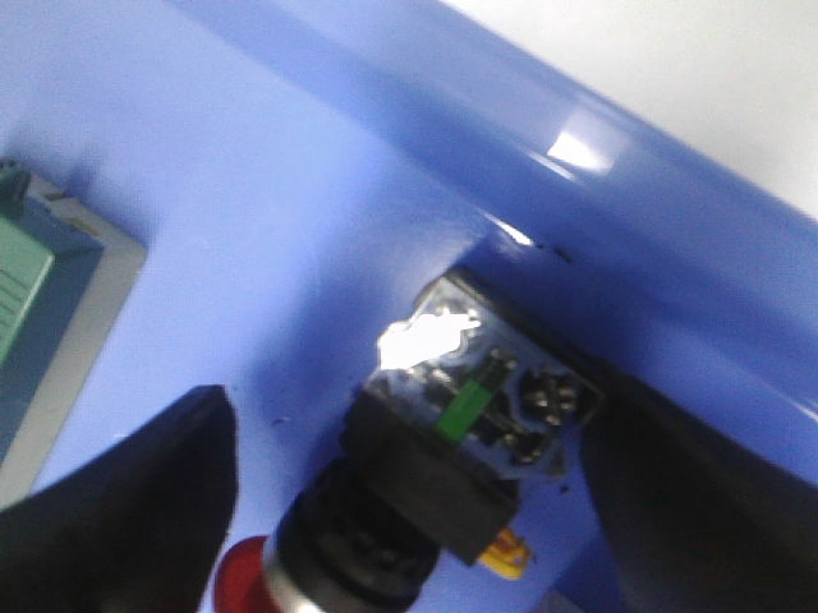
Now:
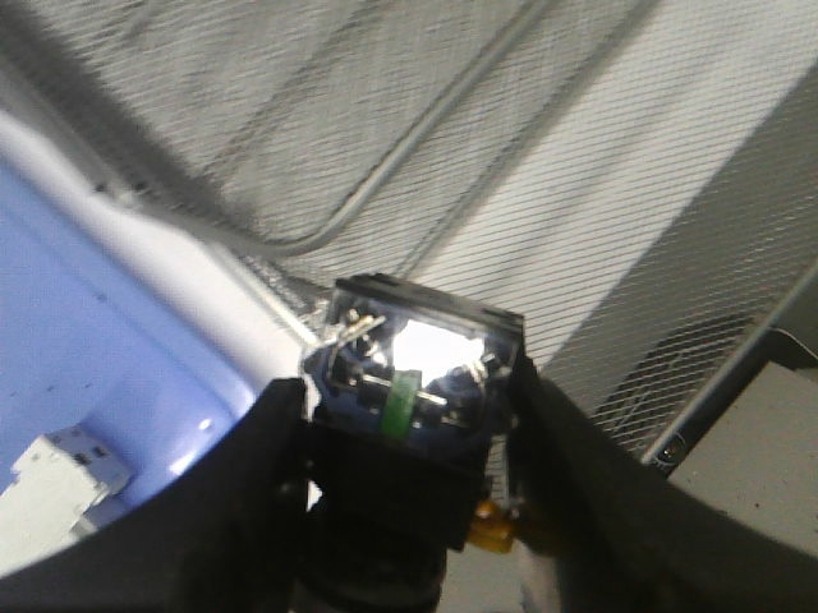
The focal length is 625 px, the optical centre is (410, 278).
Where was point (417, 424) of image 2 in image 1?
moved
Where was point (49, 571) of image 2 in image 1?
on the gripper
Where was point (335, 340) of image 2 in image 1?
moved
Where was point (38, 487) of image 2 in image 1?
out of view
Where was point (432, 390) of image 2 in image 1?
moved
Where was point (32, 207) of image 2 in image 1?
out of view
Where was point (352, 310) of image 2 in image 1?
moved
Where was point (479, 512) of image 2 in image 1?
on the gripper
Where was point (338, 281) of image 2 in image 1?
moved
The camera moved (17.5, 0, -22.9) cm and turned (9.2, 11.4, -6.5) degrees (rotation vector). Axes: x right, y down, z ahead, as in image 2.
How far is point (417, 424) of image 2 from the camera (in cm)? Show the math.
Match in image 1: it moved, so can't triangulate
Depth ≈ 11.0 cm
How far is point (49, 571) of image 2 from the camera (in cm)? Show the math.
Match in image 1: it moves with the camera, so can't triangulate
Depth ≈ 6.1 cm
